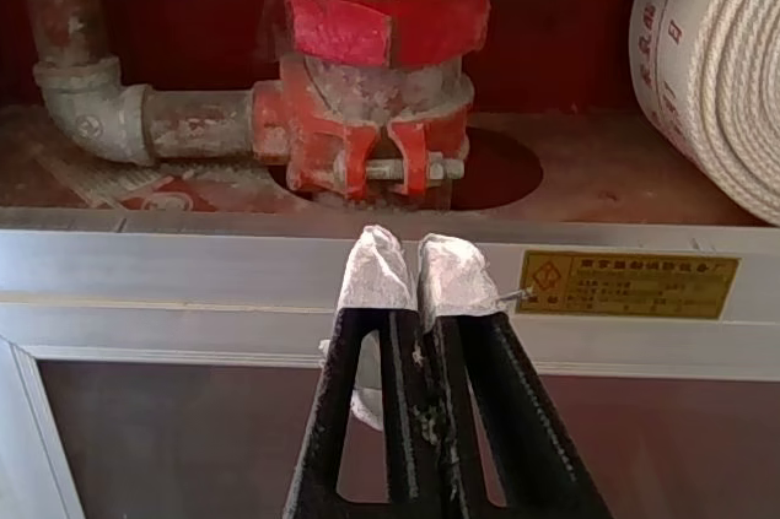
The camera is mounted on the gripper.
The small brass-coloured plate length? No need to be exact. Say it as you would aloud.
nine centimetres
Give me the range from the camera to the small brass-coloured plate. No need to be exact. Say it as you would aloud.
thirty-five centimetres
